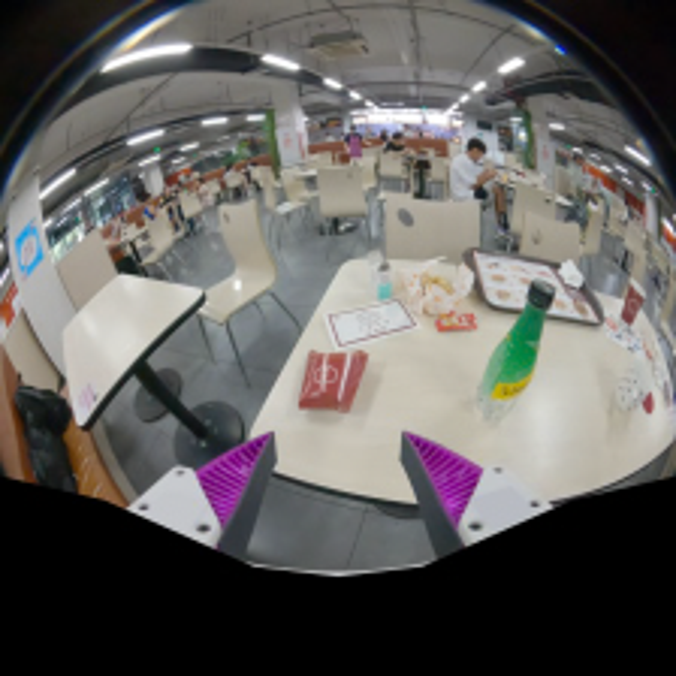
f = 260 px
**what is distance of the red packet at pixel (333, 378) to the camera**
approximately 37.9 cm

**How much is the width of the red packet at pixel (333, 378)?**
approximately 8.5 cm

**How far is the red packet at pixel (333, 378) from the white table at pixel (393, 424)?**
approximately 10.9 cm

